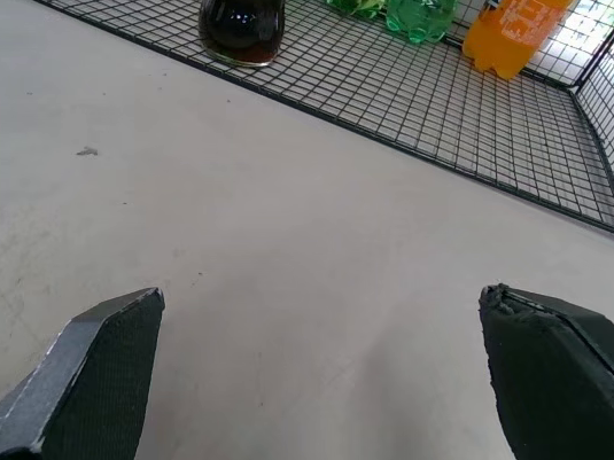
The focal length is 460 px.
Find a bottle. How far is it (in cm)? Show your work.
Location: (241, 16)
Edges: (199, 22), (283, 27)
Apparent size = sqrt((283 - 199)^2 + (27 - 22)^2) = 84 px
Physical size: about 5.1 cm
Depth = focal length * physical size / apparent size = 460 * 5.1 / 84 = 27.9 cm
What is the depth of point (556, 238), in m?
0.25
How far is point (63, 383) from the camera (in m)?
0.06
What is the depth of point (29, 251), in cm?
14.0
